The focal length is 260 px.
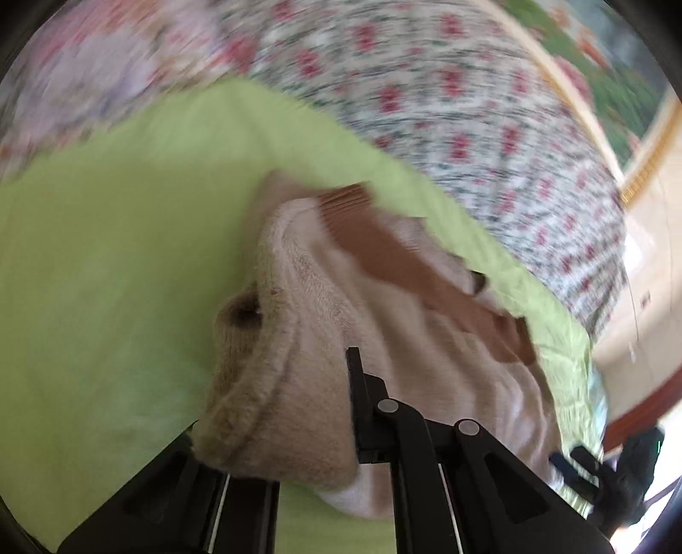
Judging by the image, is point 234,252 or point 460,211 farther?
point 460,211

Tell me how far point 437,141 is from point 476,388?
1.247ft

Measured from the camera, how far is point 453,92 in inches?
12.16

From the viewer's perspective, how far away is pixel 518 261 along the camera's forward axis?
1.592ft

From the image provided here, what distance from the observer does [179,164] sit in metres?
0.21

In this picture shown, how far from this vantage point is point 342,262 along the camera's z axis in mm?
226

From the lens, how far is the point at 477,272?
378mm

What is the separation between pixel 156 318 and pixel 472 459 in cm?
18.4

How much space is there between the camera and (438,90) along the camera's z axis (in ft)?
1.04

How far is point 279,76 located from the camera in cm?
33.5

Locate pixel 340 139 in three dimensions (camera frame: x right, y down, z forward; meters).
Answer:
(0.004, -0.225, 0.359)

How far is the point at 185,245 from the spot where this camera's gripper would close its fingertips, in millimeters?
150

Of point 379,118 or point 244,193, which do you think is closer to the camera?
point 244,193

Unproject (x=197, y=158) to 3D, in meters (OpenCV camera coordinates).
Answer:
(-0.149, -0.135, 0.227)

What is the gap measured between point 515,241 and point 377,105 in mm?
403

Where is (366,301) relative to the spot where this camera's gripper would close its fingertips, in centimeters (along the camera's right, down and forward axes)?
(2.4, -2.2, 8.7)

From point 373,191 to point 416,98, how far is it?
0.651 ft

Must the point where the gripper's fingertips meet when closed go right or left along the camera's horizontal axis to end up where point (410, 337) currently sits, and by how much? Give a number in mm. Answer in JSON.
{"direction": "right", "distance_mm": 61}

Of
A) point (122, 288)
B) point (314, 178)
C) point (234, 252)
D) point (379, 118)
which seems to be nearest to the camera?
point (122, 288)

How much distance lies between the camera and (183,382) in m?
0.13

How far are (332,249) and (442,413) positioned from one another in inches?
6.53

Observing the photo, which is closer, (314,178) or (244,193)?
(244,193)

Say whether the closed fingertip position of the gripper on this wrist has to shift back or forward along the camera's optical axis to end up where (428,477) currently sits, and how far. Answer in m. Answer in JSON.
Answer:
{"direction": "back", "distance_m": 0.082}

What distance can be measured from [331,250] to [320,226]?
2.3 cm

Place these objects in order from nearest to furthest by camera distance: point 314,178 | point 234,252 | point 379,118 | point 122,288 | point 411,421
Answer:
1. point 411,421
2. point 122,288
3. point 234,252
4. point 314,178
5. point 379,118

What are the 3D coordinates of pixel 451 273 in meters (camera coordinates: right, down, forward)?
(0.156, -0.017, 0.339)

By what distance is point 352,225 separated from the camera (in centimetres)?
25.3
